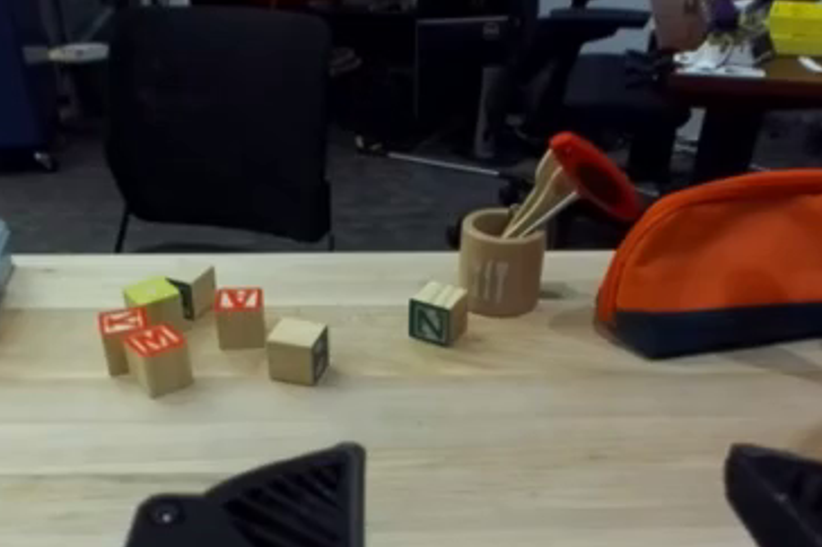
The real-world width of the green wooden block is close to 3.9 cm.
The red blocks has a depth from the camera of 50.7 cm.
